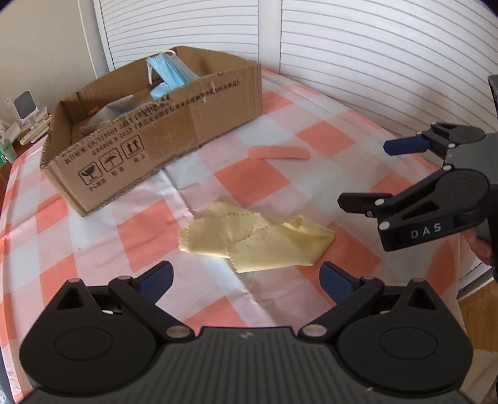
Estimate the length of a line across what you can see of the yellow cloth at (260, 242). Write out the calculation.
Actual span ≈ 11.5 cm
Endpoints: (182, 229), (322, 253)
Apparent span = √((322 - 182)² + (253 - 229)²) = 142 px
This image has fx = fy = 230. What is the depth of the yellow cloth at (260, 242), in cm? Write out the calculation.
Depth = focal length × actual span / apparent span = 230 × 11.5 / 142 = 18.6 cm
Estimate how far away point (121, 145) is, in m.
0.188
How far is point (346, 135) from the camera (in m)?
0.266
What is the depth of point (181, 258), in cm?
17.8
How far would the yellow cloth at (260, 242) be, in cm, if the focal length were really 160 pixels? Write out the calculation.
Depth = focal length × actual span / apparent span = 160 × 11.5 / 142 = 13.0 cm
